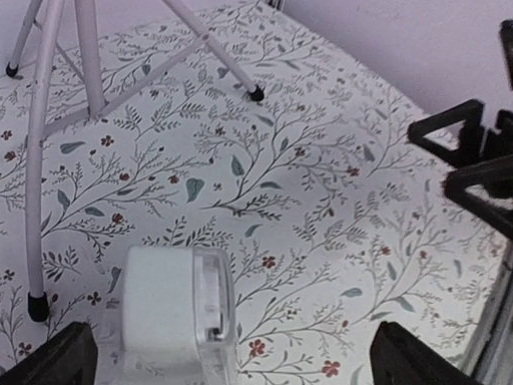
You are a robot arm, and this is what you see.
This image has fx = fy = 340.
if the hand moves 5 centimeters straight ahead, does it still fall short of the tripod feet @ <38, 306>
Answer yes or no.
Yes.
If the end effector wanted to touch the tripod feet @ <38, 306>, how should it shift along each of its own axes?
Left: 16.7 centimeters / down: 12.2 centimeters / forward: 10.9 centimeters.
